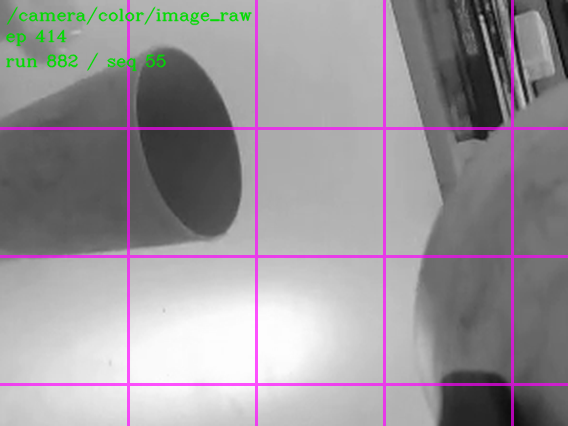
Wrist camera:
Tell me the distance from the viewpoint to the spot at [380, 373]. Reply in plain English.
Estimated at 78.6 cm.
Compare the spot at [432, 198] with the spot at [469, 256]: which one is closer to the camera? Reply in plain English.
The closer one is the spot at [469, 256].
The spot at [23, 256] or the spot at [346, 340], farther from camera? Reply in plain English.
That's the spot at [346, 340].
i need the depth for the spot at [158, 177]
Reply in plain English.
About 49.0 cm from the camera.
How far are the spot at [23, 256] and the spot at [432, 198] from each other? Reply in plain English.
Roughly 56.9 cm.
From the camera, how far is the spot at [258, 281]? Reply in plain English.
It's about 66.6 cm away.
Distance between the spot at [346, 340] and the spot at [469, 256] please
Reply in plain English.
Best guess: 62.3 cm.
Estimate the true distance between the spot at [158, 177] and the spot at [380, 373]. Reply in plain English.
Around 34.2 cm, point to point.
